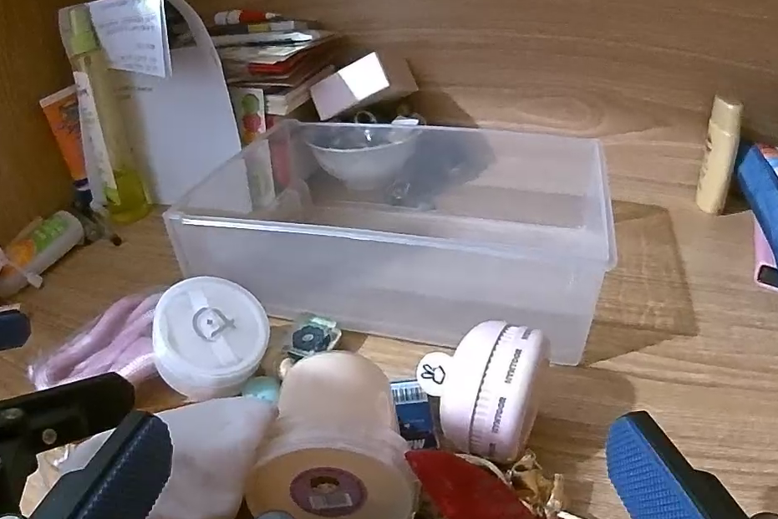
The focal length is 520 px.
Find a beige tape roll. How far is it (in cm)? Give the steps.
Location: (329, 453)
Endpoints: (271, 423), (412, 471)
Span in pixels = sqrt((412 - 271)^2 + (471 - 423)^2) = 149 px
Actual span ≈ 5.3 cm
Distance = focal length * actual span / span in pixels = 520 * 5.3 / 149 = 18.5 cm
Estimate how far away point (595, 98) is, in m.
0.419
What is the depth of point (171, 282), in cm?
37.5
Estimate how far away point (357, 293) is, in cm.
29.0
